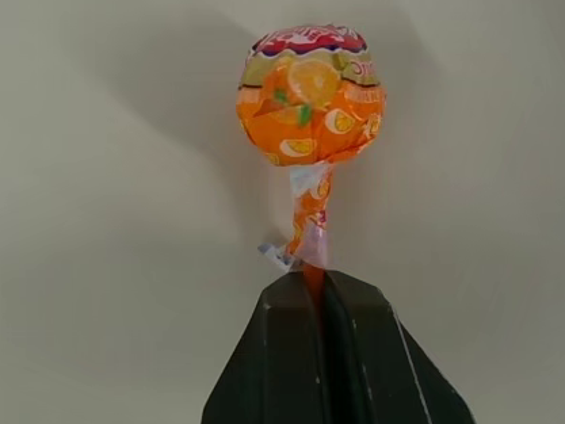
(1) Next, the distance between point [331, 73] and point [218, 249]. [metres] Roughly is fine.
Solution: Approximately 0.04 metres.
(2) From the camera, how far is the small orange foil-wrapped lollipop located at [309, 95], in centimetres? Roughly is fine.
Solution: Maybe 9 centimetres.
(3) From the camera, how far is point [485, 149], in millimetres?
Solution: It's 104 millimetres away.
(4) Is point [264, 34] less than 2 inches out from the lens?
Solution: No
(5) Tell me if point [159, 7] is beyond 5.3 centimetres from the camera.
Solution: Yes
